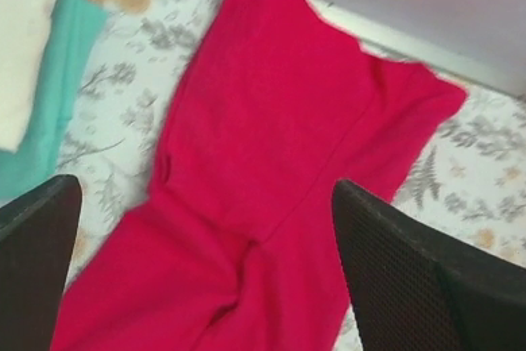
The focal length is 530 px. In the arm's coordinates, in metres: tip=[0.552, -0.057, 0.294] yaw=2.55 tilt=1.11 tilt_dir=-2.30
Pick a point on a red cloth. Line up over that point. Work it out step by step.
Red cloth: pixel (197, 328)
Going straight down, the gripper lands at: (112, 221)
Gap right in the picture ~ 0.066 m
Gap up in the picture ~ -0.079 m
Picture right, in the arm's axes = (cos(yaw), sin(yaw)) = (cos(2.55), sin(2.55)) = (-0.830, 0.558)
Picture up, in the arm's axes = (-sin(yaw), cos(yaw)) = (-0.558, -0.830)
Move = gap right * picture right + gap up * picture up = 0.066 * (-0.830, 0.558) + (-0.079) * (-0.558, -0.830) = (-0.011, 0.102) m
Goal = tip + move = (0.552, -0.057) + (-0.011, 0.102) = (0.541, 0.045) m
Distance to move = sqrt((-0.011)**2 + 0.102**2) = 0.103 m
Lined up before the move (within 0.02 m)? 0.103 >= 0.02, so no
